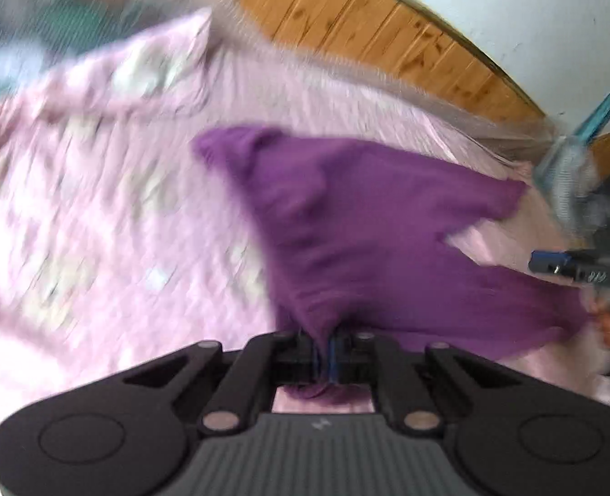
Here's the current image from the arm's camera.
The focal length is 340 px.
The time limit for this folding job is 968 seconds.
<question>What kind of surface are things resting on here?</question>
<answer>Things are resting on pale pink patterned bedding.</answer>
<question>Checking: how far is point 75,253 from my camera right now? Answer in cm. Roughly is fine. Just the number.</question>
<answer>22</answer>
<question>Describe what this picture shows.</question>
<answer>A black gripper holds part of a purple piece of fabric spread over a pink patterned sheet, with wooden boards behind it.</answer>
<question>Work out which of the pink bear-print quilt at 93,216 and the white wall at 548,2 is closer to the camera.</question>
<answer>pink bear-print quilt</answer>
<question>Say the depth of the wooden wall panel at 366,25. Answer in cm. Roughly is fine. Just the number.</question>
<answer>52</answer>
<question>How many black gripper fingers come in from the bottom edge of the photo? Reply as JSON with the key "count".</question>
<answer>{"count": 2}</answer>
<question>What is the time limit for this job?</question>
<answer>968 seconds</answer>
